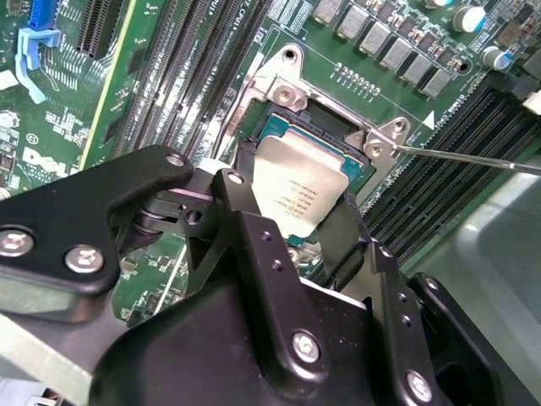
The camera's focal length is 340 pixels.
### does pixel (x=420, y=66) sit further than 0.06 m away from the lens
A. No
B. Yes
B.

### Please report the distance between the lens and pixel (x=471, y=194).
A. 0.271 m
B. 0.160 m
B.

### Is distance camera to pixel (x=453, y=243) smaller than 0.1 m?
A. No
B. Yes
A.

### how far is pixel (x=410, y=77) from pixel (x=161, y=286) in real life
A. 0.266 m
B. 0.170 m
B.

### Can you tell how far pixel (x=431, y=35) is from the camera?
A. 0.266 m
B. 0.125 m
B.

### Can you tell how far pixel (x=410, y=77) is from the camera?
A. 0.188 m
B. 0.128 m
B.

